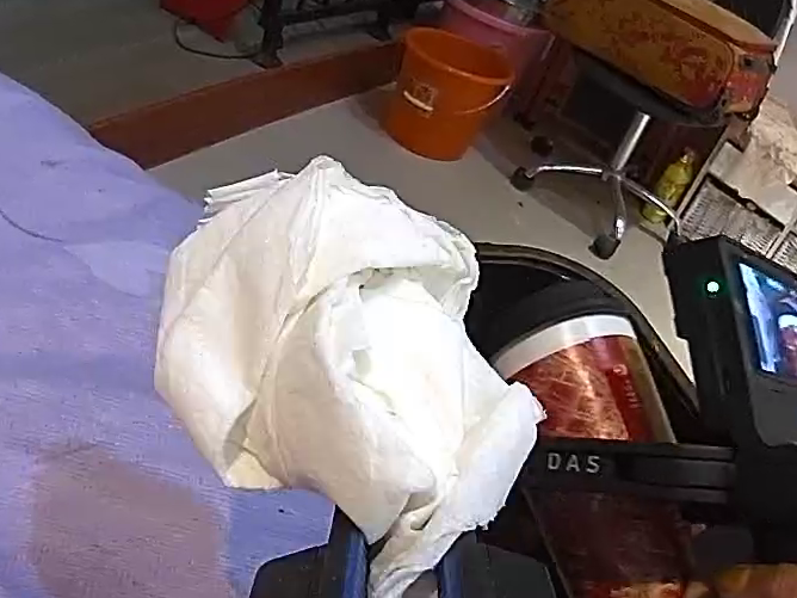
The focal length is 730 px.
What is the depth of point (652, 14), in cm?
148.8
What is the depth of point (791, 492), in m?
0.197
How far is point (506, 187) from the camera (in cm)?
187.2
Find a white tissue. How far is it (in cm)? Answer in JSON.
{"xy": [320, 359], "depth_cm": 10.5}
